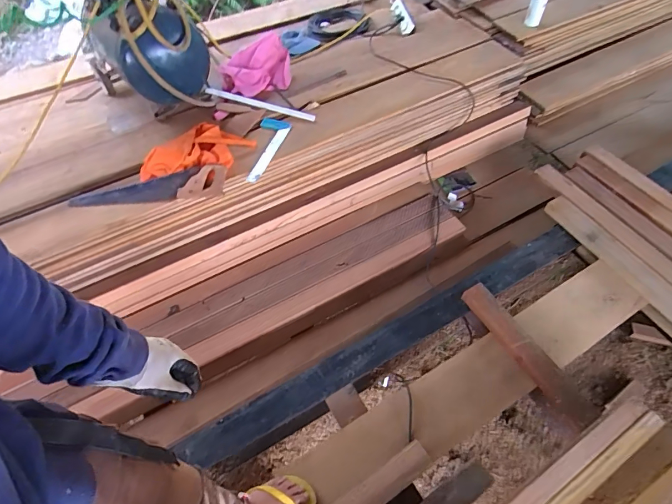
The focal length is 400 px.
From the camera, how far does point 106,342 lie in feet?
1.489

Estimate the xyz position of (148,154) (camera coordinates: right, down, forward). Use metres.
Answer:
(-0.627, -0.327, 1.357)

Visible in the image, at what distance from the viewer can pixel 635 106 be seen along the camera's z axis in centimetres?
195.9

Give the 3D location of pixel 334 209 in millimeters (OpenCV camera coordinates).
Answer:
(-6, -162, 1545)

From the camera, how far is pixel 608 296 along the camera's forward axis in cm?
131.7

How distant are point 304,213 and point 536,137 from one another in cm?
118.8

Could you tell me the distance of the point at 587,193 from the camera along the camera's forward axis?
151.7 cm

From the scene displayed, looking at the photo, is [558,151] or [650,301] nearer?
[650,301]

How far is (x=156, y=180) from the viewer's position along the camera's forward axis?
1300 mm

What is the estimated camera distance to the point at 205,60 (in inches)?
59.89

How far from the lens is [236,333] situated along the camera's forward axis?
1386mm

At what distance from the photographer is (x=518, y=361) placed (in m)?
1.172

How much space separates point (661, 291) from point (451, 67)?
1.088m

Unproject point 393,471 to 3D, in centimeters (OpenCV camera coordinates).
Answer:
(14.1, 53.6, 98.7)

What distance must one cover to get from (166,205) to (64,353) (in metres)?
0.905

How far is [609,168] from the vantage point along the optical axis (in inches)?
62.94

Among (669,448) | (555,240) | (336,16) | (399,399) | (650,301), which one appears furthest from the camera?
(336,16)

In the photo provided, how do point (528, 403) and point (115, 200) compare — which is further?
point (528, 403)

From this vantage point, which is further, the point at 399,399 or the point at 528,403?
the point at 528,403

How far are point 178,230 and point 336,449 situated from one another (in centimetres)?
84.4

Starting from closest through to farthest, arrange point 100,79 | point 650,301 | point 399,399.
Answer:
point 399,399 → point 650,301 → point 100,79

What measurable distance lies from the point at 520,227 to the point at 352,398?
0.942 m

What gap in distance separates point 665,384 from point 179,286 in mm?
2441
